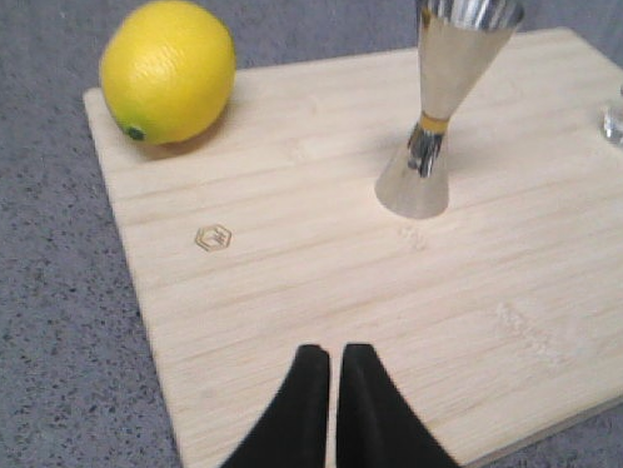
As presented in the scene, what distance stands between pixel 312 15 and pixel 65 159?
23.8cm

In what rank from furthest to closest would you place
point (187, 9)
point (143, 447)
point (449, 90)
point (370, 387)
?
1. point (187, 9)
2. point (449, 90)
3. point (143, 447)
4. point (370, 387)

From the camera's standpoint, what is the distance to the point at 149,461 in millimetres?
245

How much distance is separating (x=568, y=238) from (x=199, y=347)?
198mm

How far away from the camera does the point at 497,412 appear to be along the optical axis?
9.89 inches

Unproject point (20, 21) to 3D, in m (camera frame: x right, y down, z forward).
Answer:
(-0.205, -0.150, 0.444)

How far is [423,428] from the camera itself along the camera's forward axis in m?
0.086

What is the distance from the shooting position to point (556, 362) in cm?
26.9

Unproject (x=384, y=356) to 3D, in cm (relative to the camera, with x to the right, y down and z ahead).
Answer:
(3.1, 5.2, 26.4)

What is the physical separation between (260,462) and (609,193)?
33.2 centimetres

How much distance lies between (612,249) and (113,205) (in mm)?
257

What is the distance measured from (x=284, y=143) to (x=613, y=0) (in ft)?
1.338

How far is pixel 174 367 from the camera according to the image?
0.827 feet

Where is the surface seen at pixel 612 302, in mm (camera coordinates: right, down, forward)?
(146, 33, 296)

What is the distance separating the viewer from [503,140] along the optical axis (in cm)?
37.7

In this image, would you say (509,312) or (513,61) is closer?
(509,312)

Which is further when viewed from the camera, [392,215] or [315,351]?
[392,215]

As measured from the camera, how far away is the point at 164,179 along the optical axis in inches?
12.72

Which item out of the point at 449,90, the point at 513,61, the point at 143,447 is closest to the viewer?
the point at 143,447

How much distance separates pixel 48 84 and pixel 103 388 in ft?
0.729

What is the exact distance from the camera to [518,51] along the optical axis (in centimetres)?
45.2

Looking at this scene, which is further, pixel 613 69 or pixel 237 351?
pixel 613 69

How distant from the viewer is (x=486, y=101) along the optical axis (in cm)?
40.4
